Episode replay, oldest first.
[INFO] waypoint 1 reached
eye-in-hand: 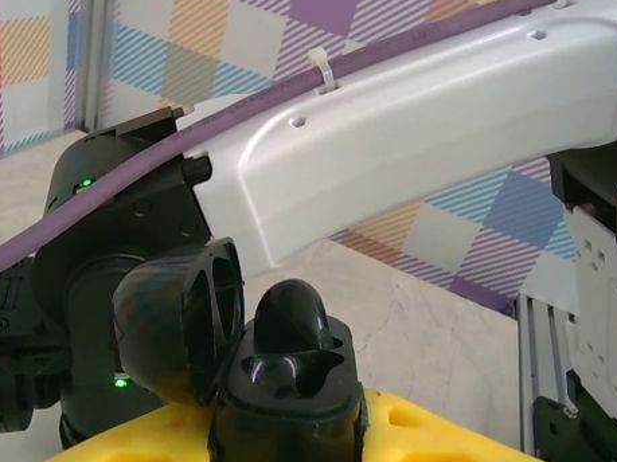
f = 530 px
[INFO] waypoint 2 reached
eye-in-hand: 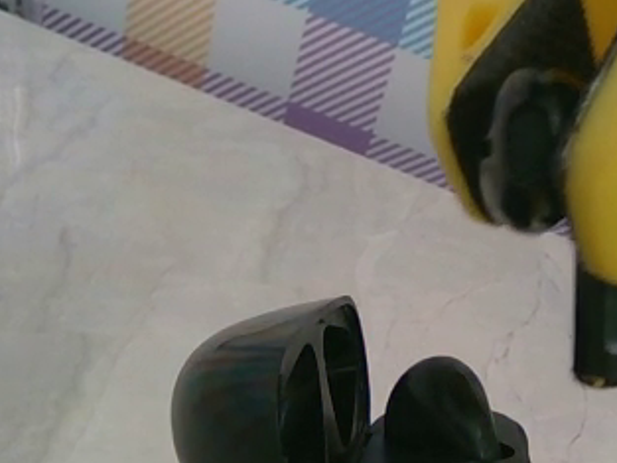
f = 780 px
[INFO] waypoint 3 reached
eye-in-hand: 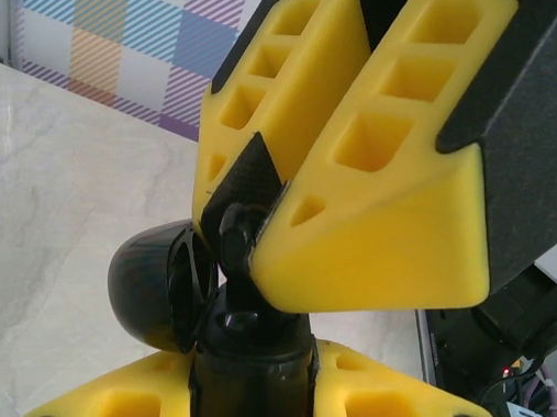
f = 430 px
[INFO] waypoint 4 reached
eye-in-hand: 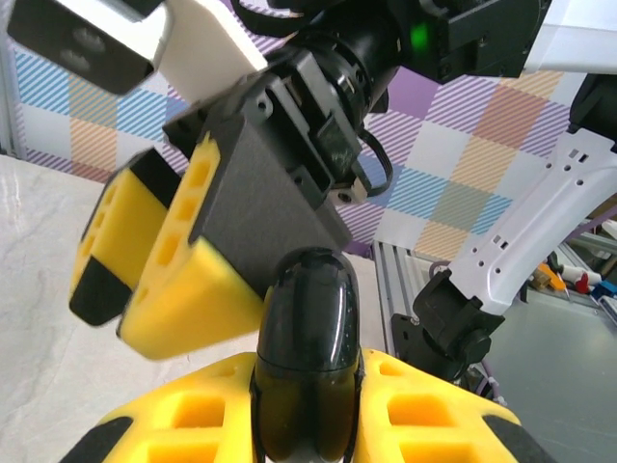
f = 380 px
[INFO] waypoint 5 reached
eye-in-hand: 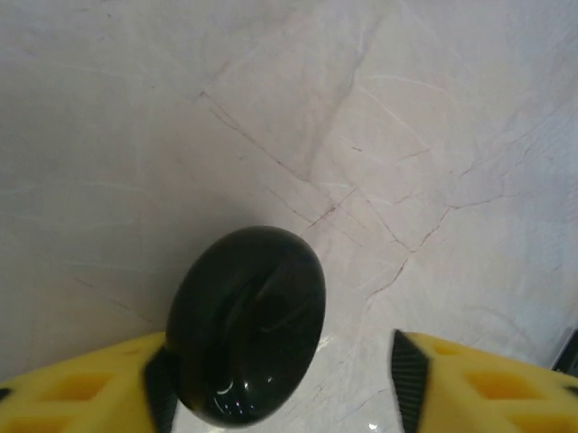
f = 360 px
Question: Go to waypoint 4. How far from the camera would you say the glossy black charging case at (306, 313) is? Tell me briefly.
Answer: About 0.069 meters from the camera.

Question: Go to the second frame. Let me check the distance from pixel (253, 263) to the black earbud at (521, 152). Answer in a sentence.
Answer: They're about 0.463 meters apart.

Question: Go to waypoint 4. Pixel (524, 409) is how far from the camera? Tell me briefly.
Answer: Around 0.498 meters.

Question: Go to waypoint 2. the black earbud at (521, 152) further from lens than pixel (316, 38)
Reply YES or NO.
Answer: NO

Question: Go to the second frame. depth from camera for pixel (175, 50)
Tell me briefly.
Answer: Depth: 0.795 meters.

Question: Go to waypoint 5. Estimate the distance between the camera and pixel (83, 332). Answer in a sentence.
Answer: It's 0.080 meters away.

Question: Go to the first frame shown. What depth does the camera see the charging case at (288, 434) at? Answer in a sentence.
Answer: The depth is 0.065 meters.

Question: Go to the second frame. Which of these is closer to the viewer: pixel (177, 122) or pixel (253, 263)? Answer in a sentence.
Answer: The closer one is pixel (253, 263).

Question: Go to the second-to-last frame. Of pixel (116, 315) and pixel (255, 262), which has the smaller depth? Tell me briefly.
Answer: Should be pixel (255, 262).

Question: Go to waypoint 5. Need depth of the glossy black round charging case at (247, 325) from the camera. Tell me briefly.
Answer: Depth: 0.074 meters.

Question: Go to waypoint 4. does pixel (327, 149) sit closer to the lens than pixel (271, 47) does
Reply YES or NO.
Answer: YES

